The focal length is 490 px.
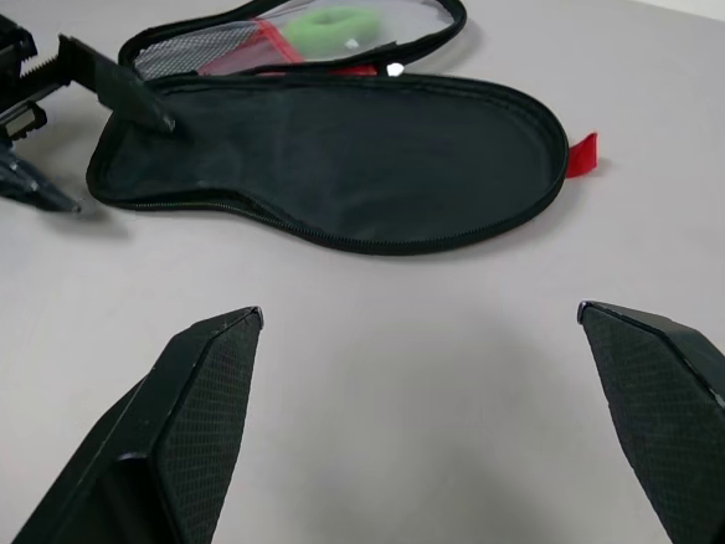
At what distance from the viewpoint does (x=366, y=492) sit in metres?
0.15

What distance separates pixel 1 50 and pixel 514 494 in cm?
32.1

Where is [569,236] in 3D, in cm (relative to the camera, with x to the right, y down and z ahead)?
(10.2, -1.8, 24.1)

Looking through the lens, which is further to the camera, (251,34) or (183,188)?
(251,34)

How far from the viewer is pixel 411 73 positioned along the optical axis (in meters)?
0.34

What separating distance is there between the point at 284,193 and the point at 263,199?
0.042 ft

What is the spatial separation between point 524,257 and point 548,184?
0.05m

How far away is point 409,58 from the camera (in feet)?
1.24

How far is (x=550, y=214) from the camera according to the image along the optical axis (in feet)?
0.83

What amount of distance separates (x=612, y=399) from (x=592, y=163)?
0.711 ft

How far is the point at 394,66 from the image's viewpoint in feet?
1.19

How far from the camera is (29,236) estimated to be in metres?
0.27

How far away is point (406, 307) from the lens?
0.701 ft

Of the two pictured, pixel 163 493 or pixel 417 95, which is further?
pixel 417 95

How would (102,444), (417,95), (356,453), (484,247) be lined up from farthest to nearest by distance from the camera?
1. (417,95)
2. (484,247)
3. (356,453)
4. (102,444)

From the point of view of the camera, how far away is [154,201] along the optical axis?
27.1 cm

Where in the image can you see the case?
(348, 144)

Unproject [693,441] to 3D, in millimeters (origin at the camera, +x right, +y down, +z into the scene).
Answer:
(46, 24, 67)
